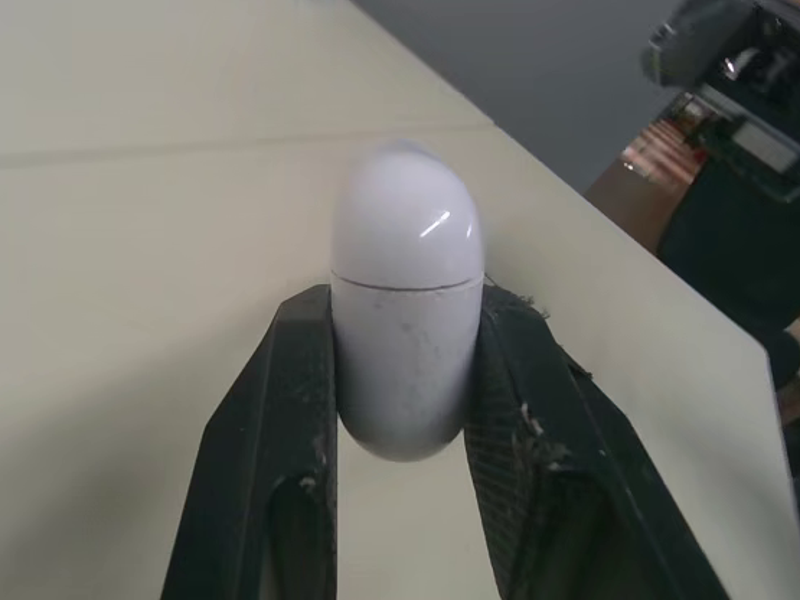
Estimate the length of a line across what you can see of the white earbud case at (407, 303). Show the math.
Actual size ≈ 2.0 cm
Edge pixels: (332, 303), (480, 303)
Size in the image = 480 − 332 = 148 px
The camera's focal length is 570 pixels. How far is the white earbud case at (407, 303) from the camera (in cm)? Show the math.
Depth = focal length × actual size ÷ size in the image = 570 × 2.0 ÷ 148 = 7.7 cm
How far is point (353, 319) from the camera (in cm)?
7.5
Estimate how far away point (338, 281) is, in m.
0.076
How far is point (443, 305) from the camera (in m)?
0.072
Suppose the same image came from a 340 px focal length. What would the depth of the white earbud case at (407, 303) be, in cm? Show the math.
Depth = focal length × actual size ÷ size in the image = 340 × 2.0 ÷ 148 = 4.6 cm
